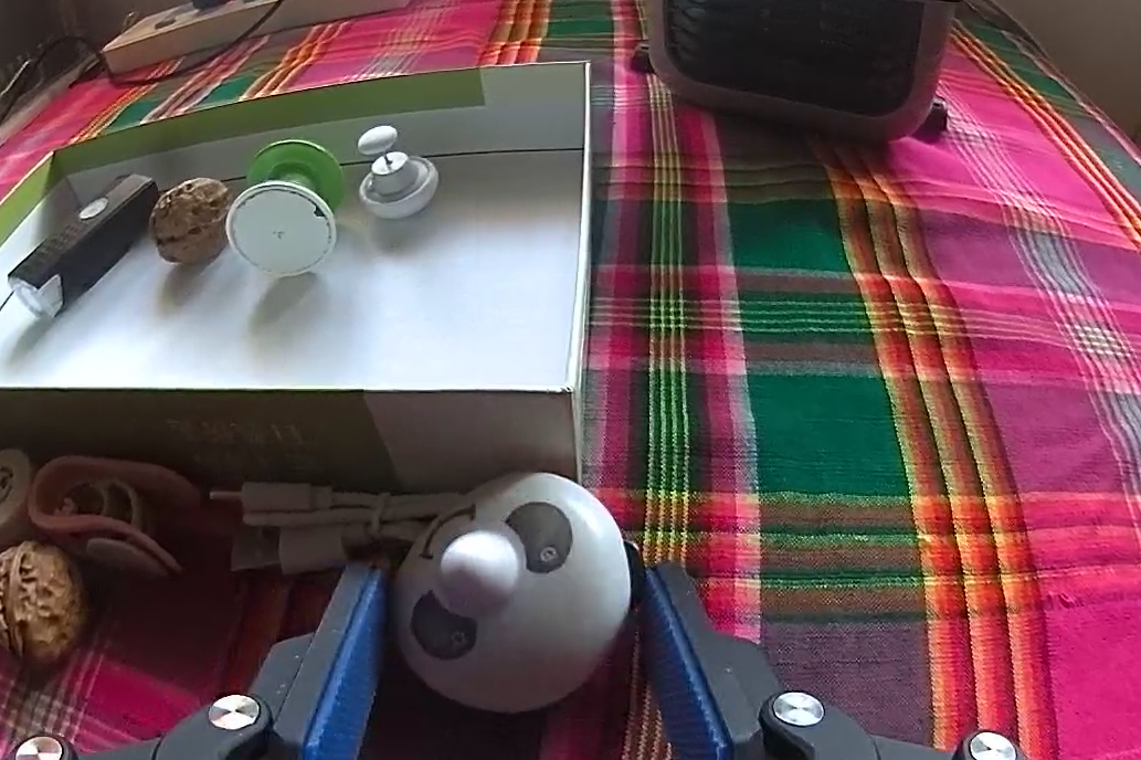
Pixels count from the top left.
1. How much jaw opening does the panda ball require? Tell me briefly.
Something like 4.3cm.
2. Estimate the distance from the camera to the small white knob. Tell me briefly.
The small white knob sits about 20.0cm away.
3. What's the distance from my viewpoint to the panda ball? Tell me briefly.
Around 10.7cm.
4. If I drew a straight line from the panda ball @ (514, 590) to the small white knob @ (399, 178), how long would it be? Tell me briefly.
It comes to 14.1cm.
